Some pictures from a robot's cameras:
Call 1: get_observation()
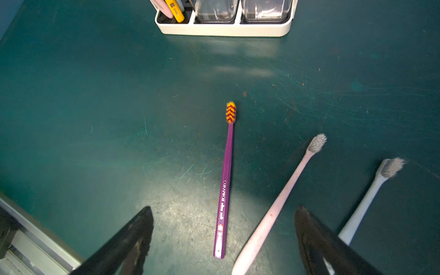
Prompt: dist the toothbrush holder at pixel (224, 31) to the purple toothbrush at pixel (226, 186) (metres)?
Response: 0.23

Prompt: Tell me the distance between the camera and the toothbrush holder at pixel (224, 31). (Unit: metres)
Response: 0.25

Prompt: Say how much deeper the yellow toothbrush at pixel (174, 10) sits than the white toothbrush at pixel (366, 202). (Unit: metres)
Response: 0.08

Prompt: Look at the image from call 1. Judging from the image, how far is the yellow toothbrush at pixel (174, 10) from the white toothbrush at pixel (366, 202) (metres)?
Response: 0.36

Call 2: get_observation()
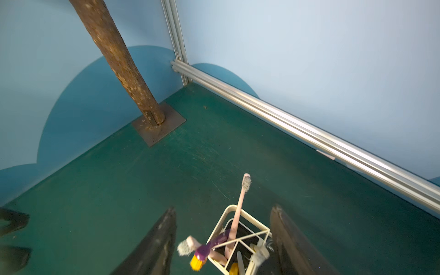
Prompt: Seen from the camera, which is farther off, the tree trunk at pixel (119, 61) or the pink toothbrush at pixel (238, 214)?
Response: tree trunk

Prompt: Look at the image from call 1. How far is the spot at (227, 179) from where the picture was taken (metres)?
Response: 0.20

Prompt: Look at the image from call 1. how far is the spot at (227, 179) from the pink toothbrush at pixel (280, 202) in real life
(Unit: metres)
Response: 0.07

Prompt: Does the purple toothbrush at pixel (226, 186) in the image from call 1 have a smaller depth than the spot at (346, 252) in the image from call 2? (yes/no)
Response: yes

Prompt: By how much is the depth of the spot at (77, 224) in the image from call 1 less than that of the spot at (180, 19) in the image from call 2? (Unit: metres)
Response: 0.32

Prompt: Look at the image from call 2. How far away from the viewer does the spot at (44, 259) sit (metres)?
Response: 0.32

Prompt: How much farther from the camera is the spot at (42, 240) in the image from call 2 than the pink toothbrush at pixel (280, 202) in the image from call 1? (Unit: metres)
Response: 0.15

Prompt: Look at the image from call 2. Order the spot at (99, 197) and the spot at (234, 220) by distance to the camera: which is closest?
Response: spot at (234, 220)

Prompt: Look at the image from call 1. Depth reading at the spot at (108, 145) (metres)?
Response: 0.26

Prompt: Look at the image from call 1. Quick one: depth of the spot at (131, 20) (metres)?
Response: 0.31

